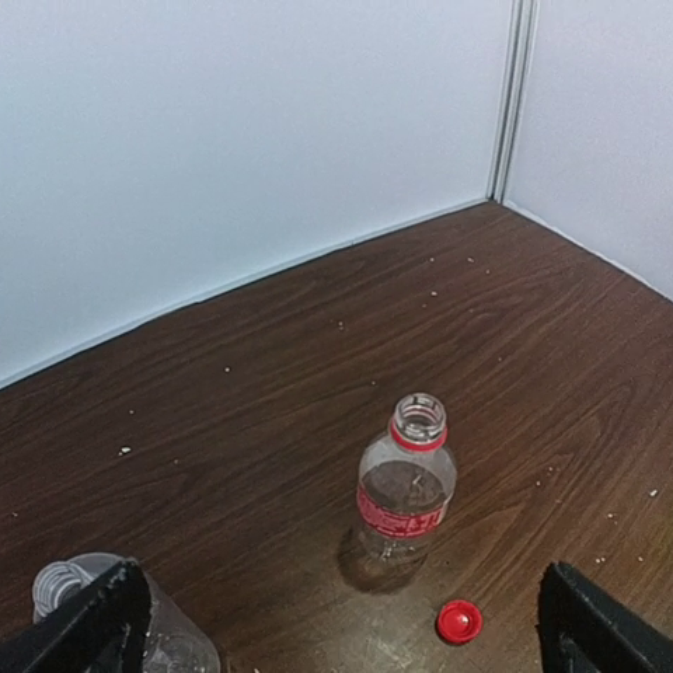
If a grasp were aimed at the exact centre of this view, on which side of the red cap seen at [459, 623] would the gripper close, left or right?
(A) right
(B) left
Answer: (B) left
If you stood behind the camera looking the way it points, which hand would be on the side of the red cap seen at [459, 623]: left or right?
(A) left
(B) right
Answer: (B) right
